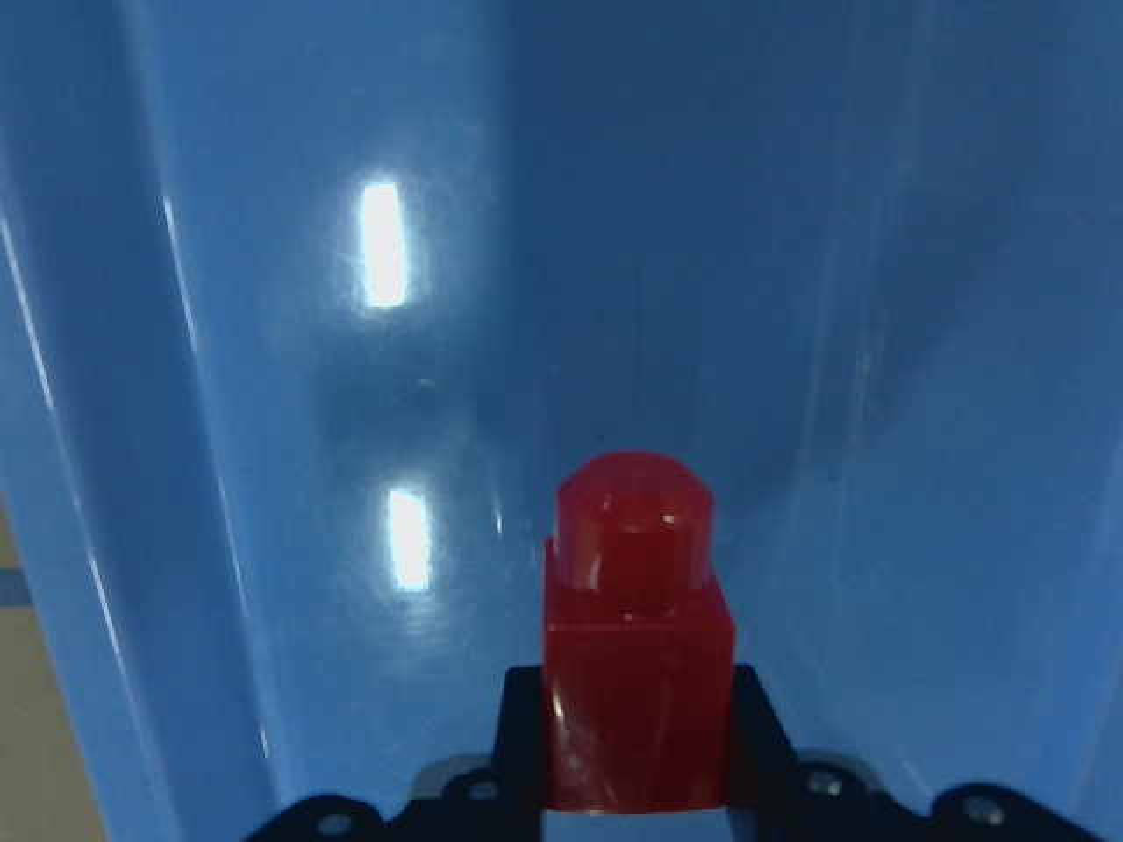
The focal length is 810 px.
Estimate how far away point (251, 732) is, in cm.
18.6
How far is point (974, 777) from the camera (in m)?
0.214
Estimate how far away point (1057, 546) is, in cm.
18.8
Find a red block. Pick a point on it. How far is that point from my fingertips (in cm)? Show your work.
Where the fingertips would meet: at (629, 716), depth ≈ 16.0 cm
Red block: at (637, 676), depth ≈ 12.9 cm
Ahead = object depth - fingertip depth = 12.9 - 16.0 = -3.1 cm
Right of the fingertips ≈ -0.1 cm
Down from the fingertips ≈ -1.7 cm
Total distance = √(ahead² + right² + down²) = √((-3.1)² + (-0.1)² + (-1.7)²) = 3.5 cm
